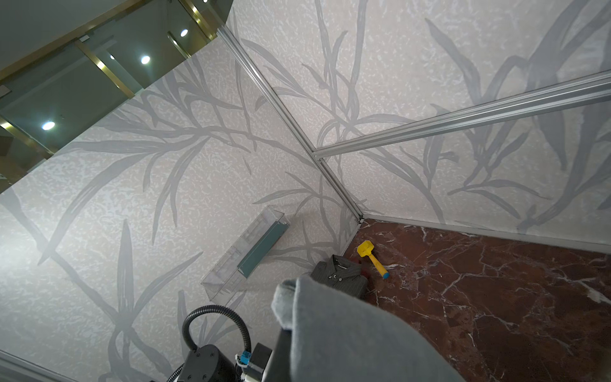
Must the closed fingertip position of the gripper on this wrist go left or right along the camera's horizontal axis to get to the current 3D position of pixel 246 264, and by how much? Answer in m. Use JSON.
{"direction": "left", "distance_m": 0.181}

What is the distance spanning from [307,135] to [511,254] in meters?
0.742

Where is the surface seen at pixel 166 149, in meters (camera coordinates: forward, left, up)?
(0.696, 0.424, 0.131)

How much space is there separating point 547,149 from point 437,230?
0.384 metres

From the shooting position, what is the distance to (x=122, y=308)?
2.129 feet

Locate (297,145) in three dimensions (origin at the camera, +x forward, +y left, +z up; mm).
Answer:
(941, 0, 194)

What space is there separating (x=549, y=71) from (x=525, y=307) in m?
0.467

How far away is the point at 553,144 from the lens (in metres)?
0.429

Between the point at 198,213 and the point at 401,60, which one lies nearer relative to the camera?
the point at 401,60

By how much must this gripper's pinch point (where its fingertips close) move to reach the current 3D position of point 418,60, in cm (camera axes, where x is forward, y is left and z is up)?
(37.6, -26.6, 32.1)

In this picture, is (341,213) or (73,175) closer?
(73,175)

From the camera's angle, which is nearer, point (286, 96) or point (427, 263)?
point (427, 263)

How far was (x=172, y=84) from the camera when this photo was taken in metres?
0.699

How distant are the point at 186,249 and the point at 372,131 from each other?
71.8 cm

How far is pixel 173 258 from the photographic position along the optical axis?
71.4cm

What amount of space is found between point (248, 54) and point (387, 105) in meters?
0.535

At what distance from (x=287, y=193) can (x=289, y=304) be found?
0.832m

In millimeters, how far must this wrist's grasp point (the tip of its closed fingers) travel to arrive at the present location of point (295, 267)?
896

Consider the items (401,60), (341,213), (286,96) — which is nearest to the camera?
(401,60)

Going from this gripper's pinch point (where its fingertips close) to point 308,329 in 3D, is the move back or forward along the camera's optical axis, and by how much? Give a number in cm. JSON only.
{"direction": "back", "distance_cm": 1.8}

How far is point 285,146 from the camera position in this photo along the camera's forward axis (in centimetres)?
91.2

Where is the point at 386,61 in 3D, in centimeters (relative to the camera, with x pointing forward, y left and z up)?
(51.4, -21.2, 29.4)

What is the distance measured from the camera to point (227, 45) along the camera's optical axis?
2.560 ft

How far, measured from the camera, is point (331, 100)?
2.304ft

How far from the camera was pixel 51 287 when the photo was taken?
0.571 m

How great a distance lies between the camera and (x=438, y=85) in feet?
1.578

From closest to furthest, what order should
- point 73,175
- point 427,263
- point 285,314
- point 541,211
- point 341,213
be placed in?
point 285,314 → point 541,211 → point 73,175 → point 427,263 → point 341,213
